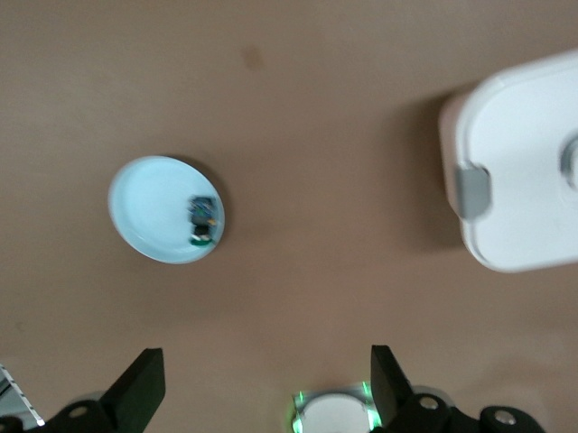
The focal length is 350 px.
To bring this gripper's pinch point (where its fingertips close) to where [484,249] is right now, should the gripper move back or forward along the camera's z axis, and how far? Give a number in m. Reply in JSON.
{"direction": "forward", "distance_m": 0.261}

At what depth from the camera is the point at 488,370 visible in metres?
0.68

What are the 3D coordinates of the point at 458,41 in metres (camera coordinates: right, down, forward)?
(0.229, -0.248, 0.478)

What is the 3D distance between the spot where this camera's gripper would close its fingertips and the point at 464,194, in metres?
0.33

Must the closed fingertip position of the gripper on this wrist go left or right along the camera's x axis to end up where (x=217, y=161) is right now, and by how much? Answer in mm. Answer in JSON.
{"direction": "left", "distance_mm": 108}

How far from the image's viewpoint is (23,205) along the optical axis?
0.60m

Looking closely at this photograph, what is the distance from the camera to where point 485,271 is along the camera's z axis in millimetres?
605

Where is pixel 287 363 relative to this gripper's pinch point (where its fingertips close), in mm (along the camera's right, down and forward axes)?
(2, 226, 536)

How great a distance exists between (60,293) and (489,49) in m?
0.83

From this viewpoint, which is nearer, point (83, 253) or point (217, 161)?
point (217, 161)

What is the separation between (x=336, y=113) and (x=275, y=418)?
644 mm

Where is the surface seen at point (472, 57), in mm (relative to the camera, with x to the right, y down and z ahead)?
(252, -228, 484)

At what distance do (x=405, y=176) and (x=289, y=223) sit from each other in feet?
0.66

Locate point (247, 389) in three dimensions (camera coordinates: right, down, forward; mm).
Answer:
(-92, 354, 730)

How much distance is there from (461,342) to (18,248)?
33.10 inches

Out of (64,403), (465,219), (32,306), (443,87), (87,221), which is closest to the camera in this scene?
(465,219)

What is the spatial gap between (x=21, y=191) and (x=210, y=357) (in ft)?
1.50

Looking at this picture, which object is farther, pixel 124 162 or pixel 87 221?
pixel 87 221

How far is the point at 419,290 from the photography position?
0.62 meters

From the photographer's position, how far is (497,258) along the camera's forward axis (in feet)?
1.41

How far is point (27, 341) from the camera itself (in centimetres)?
71.1

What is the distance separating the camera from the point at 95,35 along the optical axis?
0.50 m

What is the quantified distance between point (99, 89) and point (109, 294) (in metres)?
0.37

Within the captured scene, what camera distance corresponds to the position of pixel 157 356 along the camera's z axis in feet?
0.47

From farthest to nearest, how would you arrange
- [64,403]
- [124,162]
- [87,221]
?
[64,403], [87,221], [124,162]

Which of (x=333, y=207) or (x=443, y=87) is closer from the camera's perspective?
(x=443, y=87)

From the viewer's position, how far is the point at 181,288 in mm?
646
